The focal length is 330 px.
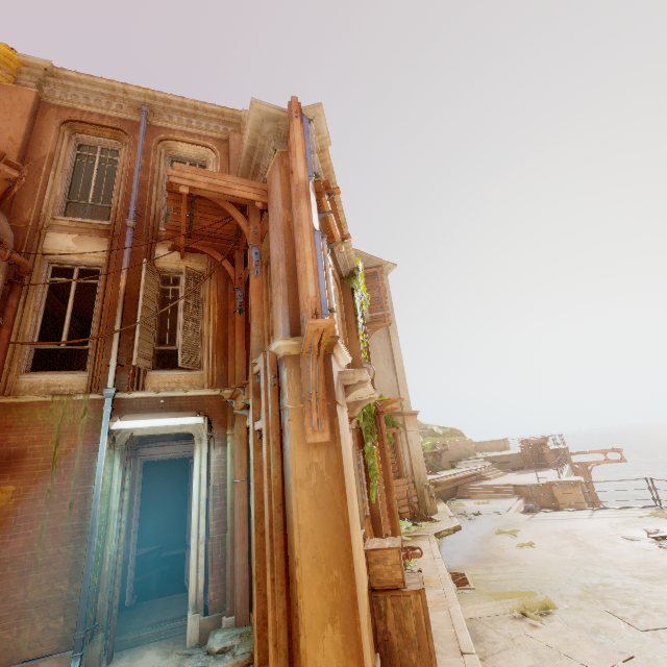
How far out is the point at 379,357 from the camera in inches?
660

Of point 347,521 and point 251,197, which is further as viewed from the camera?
point 251,197

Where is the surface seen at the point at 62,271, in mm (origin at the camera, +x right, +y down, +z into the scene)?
(-7441, -1700, 9141)

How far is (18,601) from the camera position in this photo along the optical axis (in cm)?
529

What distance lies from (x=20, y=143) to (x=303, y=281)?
8560 millimetres

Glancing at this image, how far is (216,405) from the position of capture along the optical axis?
728 cm

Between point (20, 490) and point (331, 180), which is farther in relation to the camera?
point (331, 180)

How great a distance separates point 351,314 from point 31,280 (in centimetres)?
797

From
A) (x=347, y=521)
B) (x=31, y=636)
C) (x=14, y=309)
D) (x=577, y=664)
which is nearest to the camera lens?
(x=347, y=521)

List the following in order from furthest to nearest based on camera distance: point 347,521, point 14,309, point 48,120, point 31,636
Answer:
point 48,120, point 14,309, point 31,636, point 347,521

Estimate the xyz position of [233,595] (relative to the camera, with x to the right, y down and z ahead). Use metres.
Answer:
(-1.84, 4.85, 6.17)

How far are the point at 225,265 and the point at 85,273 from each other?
4.40 m

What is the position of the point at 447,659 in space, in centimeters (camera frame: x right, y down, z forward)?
(166, 474, 486)

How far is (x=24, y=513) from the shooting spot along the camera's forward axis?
224 inches

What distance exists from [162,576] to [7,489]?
9.61 meters

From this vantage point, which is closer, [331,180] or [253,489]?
[253,489]

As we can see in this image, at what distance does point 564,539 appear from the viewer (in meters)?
10.1

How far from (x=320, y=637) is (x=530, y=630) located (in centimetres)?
432

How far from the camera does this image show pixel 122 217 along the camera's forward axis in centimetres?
819

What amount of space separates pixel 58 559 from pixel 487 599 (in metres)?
8.04

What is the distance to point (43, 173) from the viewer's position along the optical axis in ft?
26.1

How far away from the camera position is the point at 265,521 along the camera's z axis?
14.0 ft

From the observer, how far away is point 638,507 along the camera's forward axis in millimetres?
12805
